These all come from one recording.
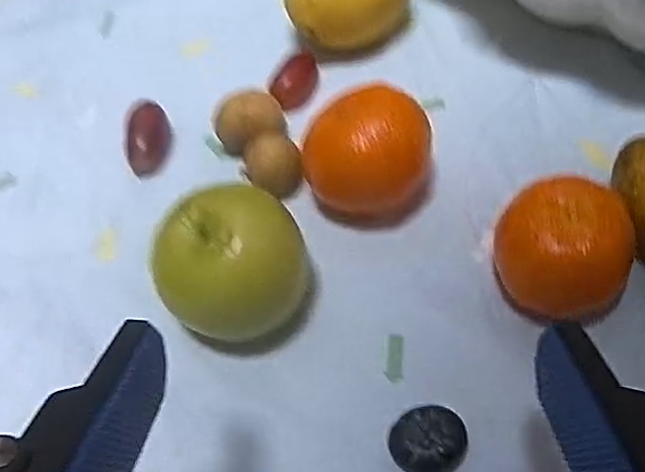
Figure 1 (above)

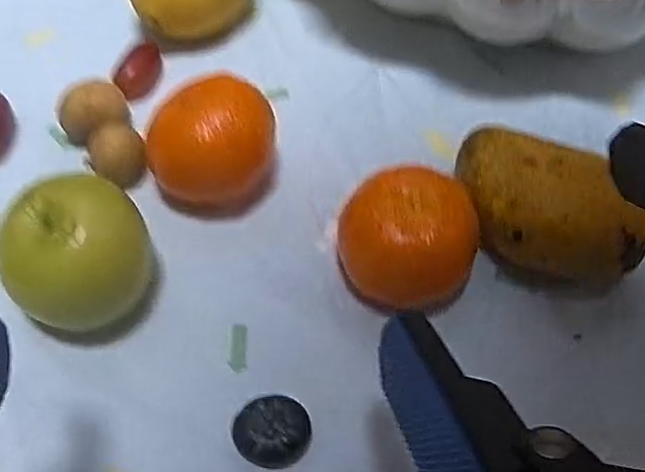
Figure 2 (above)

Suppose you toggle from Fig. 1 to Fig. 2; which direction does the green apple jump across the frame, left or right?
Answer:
Left.
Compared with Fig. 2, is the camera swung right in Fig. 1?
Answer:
No.
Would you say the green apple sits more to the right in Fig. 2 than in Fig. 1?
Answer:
No.
